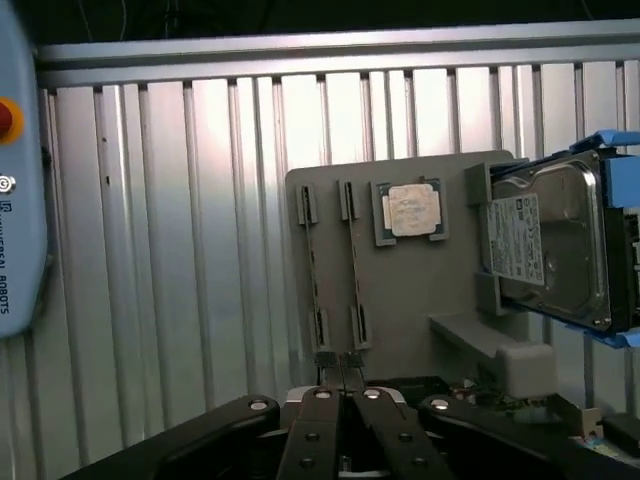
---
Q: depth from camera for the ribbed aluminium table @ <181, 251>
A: ~353 mm
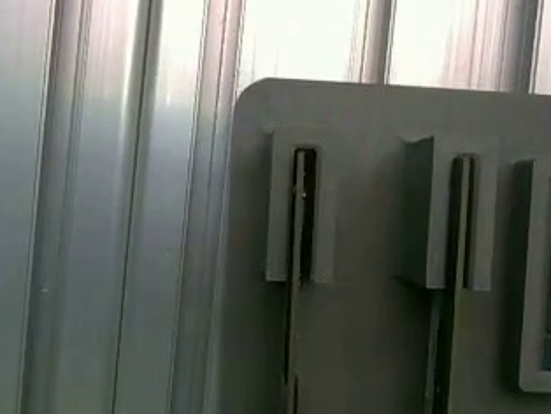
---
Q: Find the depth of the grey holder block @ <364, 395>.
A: ~176 mm
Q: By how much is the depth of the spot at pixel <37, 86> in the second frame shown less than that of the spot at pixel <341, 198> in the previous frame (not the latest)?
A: 146 mm
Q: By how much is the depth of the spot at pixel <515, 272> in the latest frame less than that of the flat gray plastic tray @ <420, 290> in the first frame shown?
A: 177 mm
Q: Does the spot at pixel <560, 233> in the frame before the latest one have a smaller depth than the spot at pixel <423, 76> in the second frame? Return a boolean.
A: false
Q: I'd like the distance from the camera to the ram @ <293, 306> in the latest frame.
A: ~155 mm
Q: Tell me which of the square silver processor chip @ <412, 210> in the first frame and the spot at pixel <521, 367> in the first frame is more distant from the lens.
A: the square silver processor chip @ <412, 210> in the first frame
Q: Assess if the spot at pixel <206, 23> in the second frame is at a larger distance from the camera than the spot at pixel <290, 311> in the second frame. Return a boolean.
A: true
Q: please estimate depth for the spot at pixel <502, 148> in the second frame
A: ~179 mm
